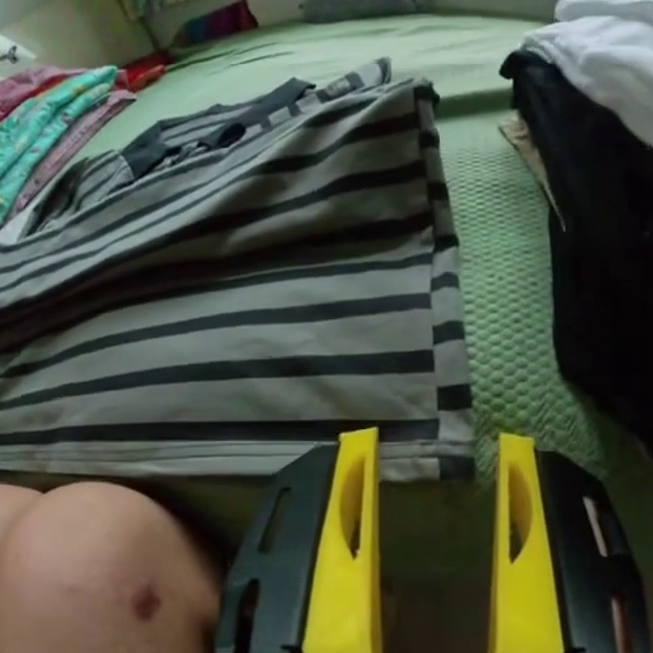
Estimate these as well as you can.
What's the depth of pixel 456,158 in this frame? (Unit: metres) I'd say 0.256 m.
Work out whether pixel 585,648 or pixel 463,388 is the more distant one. That's pixel 463,388.
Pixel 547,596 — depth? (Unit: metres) Around 0.047 m.
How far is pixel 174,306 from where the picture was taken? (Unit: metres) Approximately 0.222 m.
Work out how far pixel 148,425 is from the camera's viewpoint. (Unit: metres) It's 0.184 m away.
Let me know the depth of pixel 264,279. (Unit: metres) The depth is 0.210 m.
